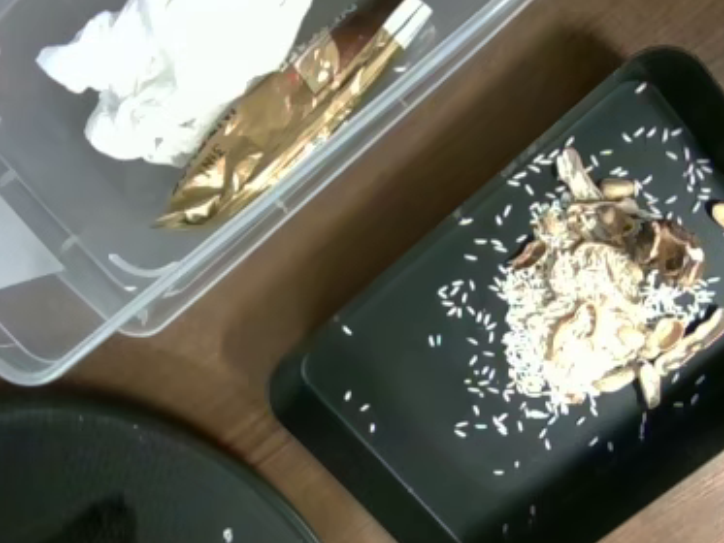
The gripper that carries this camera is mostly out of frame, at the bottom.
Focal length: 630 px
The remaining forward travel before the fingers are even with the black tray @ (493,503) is 224 mm.
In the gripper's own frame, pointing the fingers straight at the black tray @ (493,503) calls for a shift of 38 mm to the right and 202 mm down.
